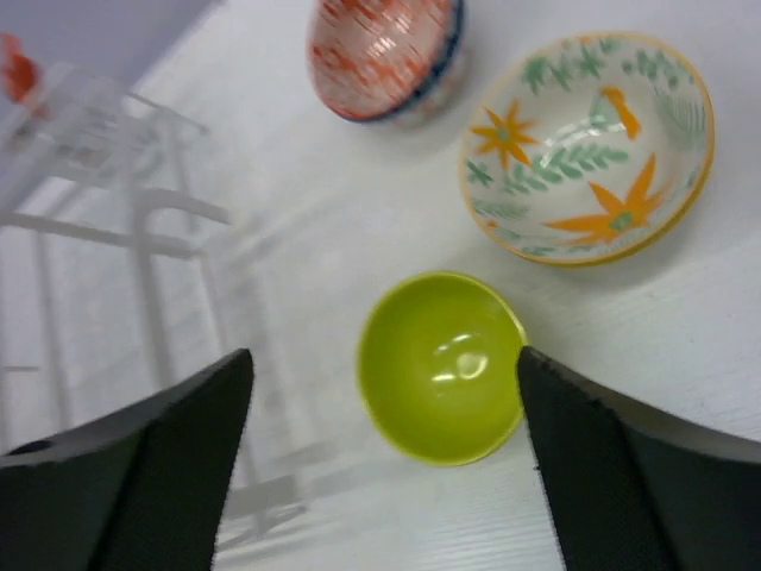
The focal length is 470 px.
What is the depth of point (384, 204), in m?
0.37
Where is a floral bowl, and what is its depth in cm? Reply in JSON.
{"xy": [587, 143], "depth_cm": 27.5}
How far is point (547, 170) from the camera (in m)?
0.29
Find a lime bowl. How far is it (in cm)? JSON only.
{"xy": [441, 366], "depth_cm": 30.5}
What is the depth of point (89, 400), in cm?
55.3
